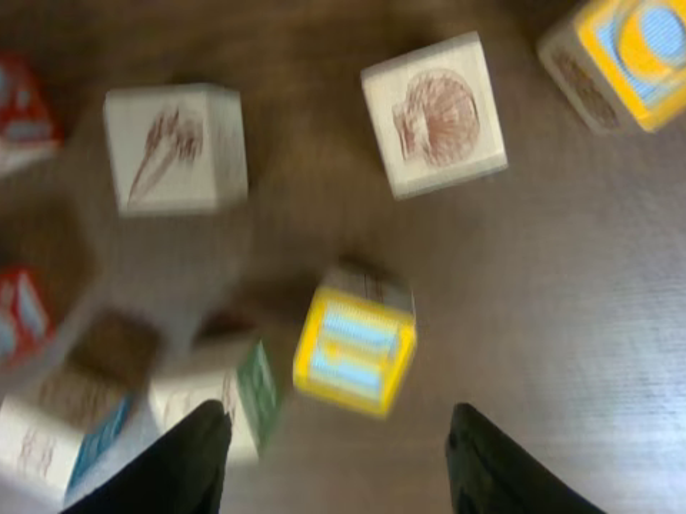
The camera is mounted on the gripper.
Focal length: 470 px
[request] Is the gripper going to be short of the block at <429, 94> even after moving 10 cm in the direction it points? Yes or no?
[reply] No.
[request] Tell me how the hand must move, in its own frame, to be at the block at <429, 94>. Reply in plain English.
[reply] In the gripper frame, the offset from the fingertips to the block at <429, 94> is 0.023 m to the right, 0.060 m up and 0.048 m forward.
